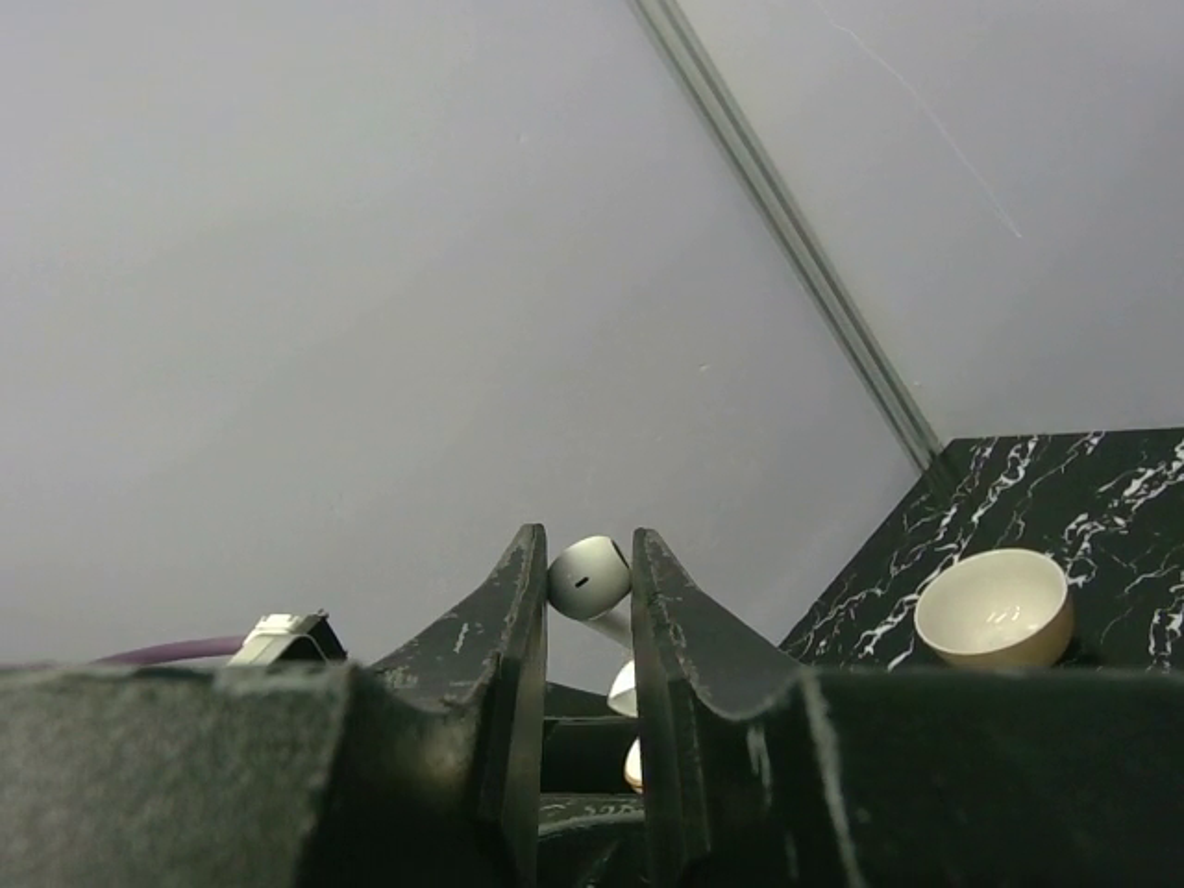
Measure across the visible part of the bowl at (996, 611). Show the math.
True size ≈ 11.5 cm
Edge pixels: (914, 609), (1072, 609)
Size in pixels = 1072 - 914 = 158 px
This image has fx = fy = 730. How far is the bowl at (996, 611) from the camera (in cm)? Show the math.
Distance = focal length × true size / size in pixels = 730 × 11.5 / 158 = 53.1 cm
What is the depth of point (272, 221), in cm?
62.9
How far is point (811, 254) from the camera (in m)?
0.847
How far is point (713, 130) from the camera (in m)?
0.811
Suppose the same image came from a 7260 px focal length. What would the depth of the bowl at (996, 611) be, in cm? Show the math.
Distance = focal length × true size / size in pixels = 7260 × 11.5 / 158 = 528.4 cm
